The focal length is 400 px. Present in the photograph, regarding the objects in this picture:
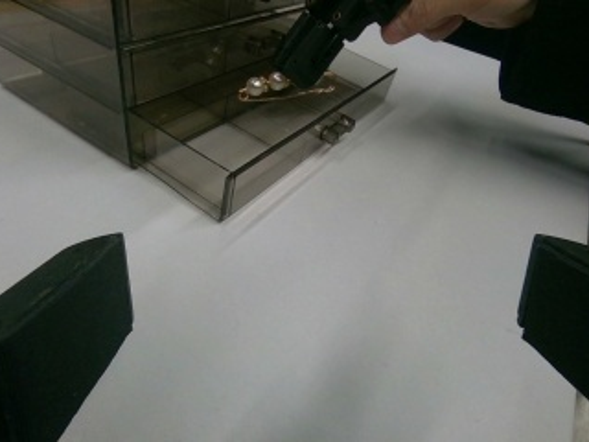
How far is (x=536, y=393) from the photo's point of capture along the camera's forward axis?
177 mm

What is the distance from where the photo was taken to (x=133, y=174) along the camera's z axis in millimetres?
229

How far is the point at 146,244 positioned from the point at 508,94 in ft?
0.972

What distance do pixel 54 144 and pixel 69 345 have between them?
8.26 inches

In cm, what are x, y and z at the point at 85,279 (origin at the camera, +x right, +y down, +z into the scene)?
(-3.7, 1.0, 7.1)

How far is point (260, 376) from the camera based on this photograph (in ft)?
0.517

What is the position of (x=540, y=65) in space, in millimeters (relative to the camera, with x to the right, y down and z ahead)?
(178, -113, 290)

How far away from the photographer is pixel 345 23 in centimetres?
24.2

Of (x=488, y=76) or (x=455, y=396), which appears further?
(x=488, y=76)

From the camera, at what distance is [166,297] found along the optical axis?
17.5 cm

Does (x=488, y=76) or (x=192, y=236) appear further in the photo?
(x=488, y=76)

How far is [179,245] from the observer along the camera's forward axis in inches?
7.80

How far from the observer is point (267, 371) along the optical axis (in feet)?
0.525

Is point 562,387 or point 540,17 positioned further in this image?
point 540,17

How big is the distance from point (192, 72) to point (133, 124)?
0.161 feet

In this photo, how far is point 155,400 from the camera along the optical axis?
0.144 meters

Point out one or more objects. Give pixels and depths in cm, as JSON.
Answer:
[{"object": "pearl clip", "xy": [265, 85], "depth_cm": 26.4}, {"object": "open drawer", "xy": [258, 139], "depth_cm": 27.9}]

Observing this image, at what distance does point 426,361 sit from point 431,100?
285 mm
